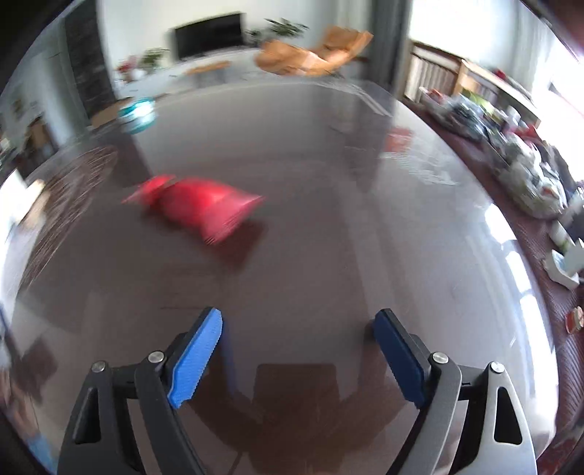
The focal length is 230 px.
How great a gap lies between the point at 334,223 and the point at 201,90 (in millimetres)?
529

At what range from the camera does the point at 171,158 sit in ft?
0.789

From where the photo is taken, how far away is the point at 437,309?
0.435 feet

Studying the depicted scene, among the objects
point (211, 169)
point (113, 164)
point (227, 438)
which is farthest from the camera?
point (113, 164)

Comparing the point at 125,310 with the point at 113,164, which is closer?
the point at 125,310

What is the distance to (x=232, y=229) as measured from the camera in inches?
6.79

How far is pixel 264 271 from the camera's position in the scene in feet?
0.499

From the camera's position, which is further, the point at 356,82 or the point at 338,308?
the point at 356,82

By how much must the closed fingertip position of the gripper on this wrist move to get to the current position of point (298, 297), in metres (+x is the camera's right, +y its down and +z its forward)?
(0.001, -0.007, 0.013)

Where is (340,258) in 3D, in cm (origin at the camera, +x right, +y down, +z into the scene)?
(3.2, 0.5, 15.7)

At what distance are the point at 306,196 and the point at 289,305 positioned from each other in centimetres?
9.8

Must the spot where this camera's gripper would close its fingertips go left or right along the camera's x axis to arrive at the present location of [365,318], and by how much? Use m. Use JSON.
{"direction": "right", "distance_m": 0.043}

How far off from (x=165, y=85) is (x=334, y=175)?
3.133 metres

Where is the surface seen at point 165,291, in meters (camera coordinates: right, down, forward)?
(-0.095, 0.029, 0.143)

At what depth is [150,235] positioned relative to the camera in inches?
6.77

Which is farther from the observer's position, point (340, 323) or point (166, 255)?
point (166, 255)

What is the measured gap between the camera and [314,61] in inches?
48.37

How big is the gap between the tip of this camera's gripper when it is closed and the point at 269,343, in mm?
25

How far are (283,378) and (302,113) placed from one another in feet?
1.100

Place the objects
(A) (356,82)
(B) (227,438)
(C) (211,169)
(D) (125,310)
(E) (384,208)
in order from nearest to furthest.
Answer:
1. (B) (227,438)
2. (D) (125,310)
3. (E) (384,208)
4. (C) (211,169)
5. (A) (356,82)

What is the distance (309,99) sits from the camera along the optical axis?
0.339m

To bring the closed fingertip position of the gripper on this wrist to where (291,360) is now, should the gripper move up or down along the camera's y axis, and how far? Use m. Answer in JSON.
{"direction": "down", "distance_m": 0.027}

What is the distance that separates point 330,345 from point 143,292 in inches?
5.52

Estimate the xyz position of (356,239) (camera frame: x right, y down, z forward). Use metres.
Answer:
(0.046, -0.009, 0.166)

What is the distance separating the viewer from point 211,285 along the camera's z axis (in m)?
0.146

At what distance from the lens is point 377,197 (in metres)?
0.191

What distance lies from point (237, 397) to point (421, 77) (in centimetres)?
255.8
